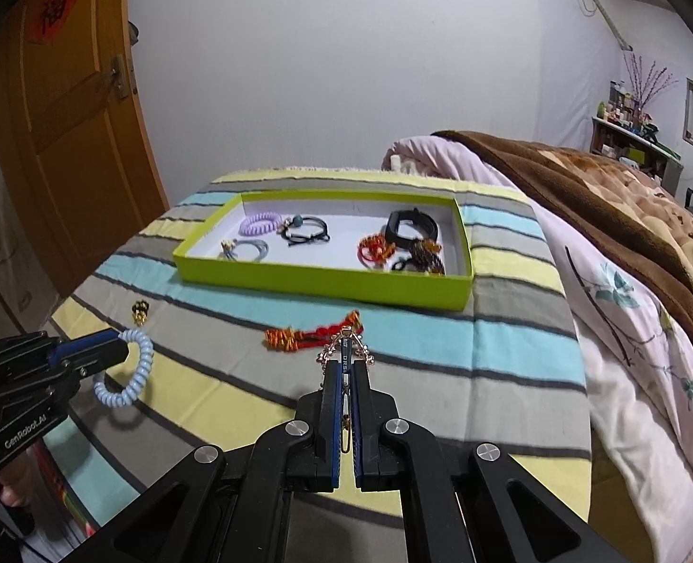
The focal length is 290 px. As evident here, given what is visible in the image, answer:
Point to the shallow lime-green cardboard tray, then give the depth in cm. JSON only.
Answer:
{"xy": [326, 286], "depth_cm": 23.5}

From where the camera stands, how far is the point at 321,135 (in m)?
1.255

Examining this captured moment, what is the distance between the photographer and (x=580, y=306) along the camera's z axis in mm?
324

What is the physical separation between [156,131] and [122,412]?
4.646 ft

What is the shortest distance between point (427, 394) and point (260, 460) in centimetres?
13.4

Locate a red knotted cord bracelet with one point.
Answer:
[310, 335]

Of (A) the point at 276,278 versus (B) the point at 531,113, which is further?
(B) the point at 531,113

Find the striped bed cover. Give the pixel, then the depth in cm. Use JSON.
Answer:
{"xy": [510, 337], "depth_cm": 19.4}

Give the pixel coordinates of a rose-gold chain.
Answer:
[329, 352]

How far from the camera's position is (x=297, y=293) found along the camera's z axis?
0.250 meters

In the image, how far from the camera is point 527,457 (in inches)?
4.89

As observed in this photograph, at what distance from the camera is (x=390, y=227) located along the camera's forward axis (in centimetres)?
29.0

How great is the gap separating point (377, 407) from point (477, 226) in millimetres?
291

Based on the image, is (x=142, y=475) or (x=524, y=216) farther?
(x=524, y=216)

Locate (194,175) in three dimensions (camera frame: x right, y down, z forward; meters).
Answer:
(-0.746, -0.531, 1.238)

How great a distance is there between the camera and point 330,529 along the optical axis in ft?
0.360

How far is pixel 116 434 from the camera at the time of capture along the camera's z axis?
0.143 meters

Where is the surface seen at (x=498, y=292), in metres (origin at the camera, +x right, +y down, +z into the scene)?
(0.132, 0.008, 0.229)

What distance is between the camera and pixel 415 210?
31.9 cm

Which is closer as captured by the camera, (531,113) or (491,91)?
(491,91)

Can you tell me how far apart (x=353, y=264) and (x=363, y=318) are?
0.225 ft
